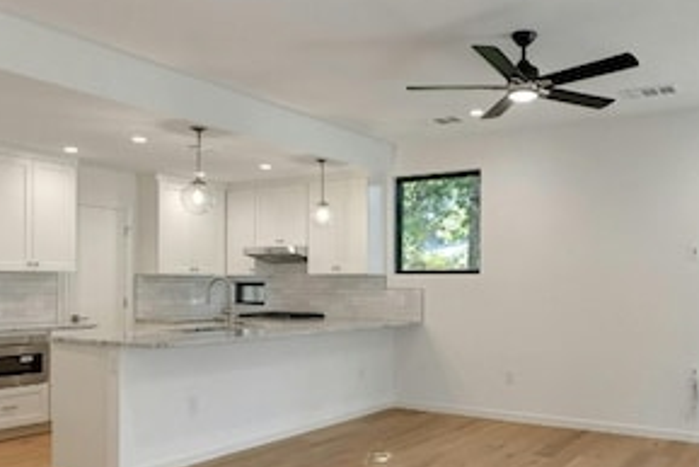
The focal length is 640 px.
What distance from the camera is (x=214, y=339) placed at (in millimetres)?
4567

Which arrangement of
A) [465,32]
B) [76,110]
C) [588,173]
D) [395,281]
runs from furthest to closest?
[395,281] > [588,173] > [76,110] > [465,32]

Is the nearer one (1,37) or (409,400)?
(1,37)

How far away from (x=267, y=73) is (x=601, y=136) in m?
3.06

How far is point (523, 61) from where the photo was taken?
382cm

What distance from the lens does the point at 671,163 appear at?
5362mm

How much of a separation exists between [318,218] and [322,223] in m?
0.19

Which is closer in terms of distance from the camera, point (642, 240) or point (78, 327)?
point (642, 240)

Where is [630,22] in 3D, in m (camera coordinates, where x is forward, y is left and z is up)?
(3.63, -1.65, 1.21)

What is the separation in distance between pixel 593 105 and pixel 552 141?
197 centimetres

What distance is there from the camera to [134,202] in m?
7.56

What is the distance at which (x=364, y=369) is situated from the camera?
648 centimetres

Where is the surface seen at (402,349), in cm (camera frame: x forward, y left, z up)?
(688, -63, -129)

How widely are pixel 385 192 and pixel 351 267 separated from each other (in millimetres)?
895

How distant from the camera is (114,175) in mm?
7391

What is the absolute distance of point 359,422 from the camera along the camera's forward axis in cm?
607

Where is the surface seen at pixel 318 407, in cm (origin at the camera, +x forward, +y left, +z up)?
(588, 25, -164)

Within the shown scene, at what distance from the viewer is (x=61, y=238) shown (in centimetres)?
646

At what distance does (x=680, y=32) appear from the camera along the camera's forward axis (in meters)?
3.73

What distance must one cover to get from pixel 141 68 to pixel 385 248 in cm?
323

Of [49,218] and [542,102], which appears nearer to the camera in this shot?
[542,102]

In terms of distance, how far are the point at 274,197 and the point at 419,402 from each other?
9.36ft

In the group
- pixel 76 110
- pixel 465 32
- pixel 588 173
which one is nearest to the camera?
pixel 465 32
